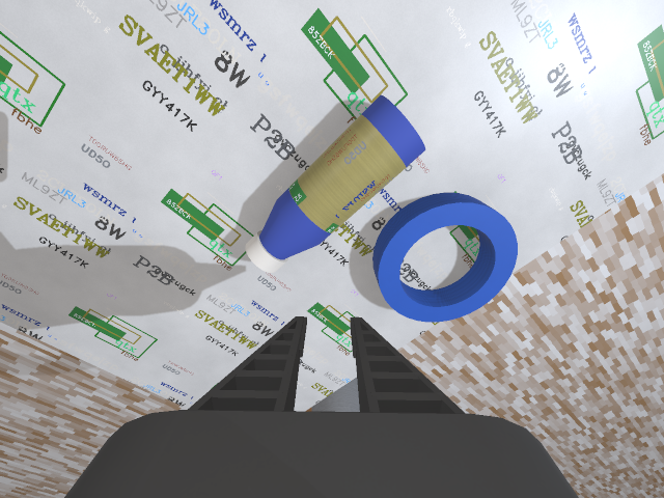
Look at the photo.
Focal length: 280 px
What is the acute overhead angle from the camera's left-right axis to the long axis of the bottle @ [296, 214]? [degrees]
about 43 deg
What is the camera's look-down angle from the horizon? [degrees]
about 62 deg
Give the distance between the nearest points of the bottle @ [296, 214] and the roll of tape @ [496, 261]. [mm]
about 33 mm
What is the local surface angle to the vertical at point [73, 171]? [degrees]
about 90 deg
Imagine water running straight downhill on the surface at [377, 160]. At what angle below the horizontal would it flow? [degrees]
about 0 deg
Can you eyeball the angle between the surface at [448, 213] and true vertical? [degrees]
about 90 deg
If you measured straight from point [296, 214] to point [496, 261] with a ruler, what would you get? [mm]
about 162 mm
